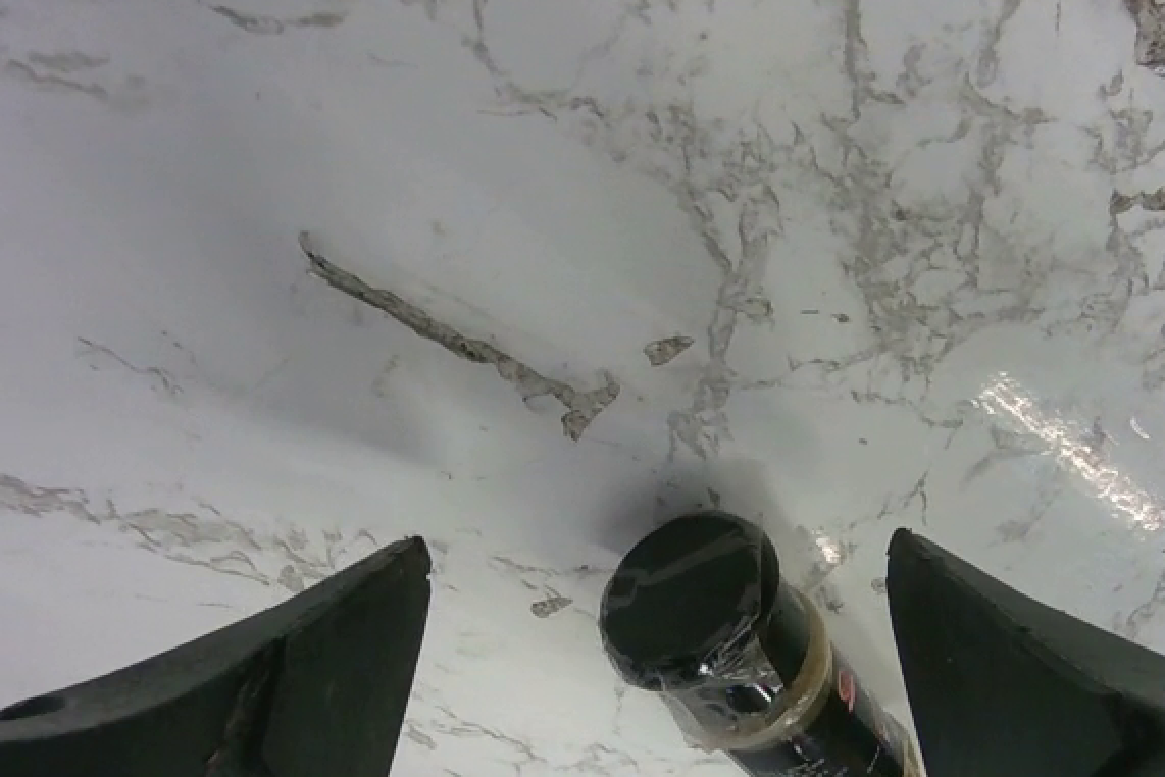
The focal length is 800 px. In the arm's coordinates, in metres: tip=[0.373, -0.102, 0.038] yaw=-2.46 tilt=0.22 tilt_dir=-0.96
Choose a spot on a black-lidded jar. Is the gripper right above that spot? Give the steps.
Black-lidded jar: at (704, 625)
Spot straight below the gripper: (654, 460)
Offset right in the image: about 0.009 m
Offset up in the image: about -0.013 m
Image right, in the arm's axes = (cos(yaw), sin(yaw)) = (cos(-2.46), sin(-2.46)) = (-0.777, -0.630)
Image up, in the arm's axes = (-sin(yaw), cos(yaw)) = (0.630, -0.777)
Move = offset right * image right + offset up * image up = 0.009 * (-0.777, -0.630) + (-0.013) * (0.630, -0.777) = (-0.015, 0.004) m
Target = tip + move = (0.373, -0.102) + (-0.015, 0.004) = (0.358, -0.098) m
Distance to move = sqrt((-0.015)^2 + 0.004^2) = 0.016 m
Lined up (within 0.02 m)? 0.016 < 0.02, so yes
